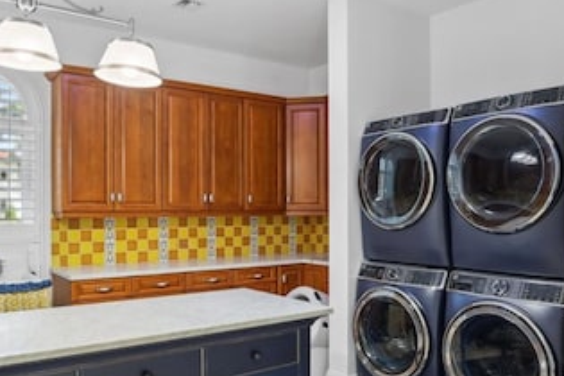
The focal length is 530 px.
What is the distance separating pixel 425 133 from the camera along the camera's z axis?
319 centimetres

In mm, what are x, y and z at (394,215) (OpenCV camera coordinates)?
(687, 179, 3345)

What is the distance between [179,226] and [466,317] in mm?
2663

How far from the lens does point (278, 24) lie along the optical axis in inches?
168

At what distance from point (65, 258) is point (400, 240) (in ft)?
8.30

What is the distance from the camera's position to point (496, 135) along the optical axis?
2891 millimetres

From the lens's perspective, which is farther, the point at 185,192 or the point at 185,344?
the point at 185,192

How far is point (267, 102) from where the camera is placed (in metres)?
4.81

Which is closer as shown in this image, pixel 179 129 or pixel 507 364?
pixel 507 364

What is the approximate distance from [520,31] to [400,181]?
4.39ft

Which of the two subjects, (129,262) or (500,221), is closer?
(500,221)

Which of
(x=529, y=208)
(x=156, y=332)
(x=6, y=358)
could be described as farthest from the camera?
(x=529, y=208)

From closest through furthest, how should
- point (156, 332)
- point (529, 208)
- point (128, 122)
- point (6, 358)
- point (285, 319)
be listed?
point (6, 358) → point (156, 332) → point (285, 319) → point (529, 208) → point (128, 122)

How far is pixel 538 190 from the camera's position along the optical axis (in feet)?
8.76

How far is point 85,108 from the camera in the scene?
3.84 meters

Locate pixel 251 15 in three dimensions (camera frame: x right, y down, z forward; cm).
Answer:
(-24, -129, 407)

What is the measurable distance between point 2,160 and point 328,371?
110 inches

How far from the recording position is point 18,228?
3.79 m

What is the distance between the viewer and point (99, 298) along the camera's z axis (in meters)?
3.59

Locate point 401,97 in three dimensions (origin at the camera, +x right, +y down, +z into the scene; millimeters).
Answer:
(855, -646, 3966)

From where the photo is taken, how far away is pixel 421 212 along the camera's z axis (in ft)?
10.4

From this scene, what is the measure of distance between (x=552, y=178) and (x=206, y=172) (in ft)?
8.66

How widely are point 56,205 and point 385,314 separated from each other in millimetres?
2434
